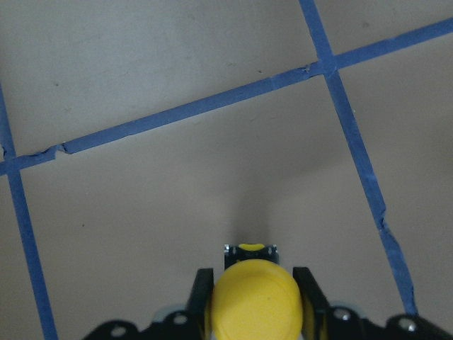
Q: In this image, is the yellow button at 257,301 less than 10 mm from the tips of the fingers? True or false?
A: False
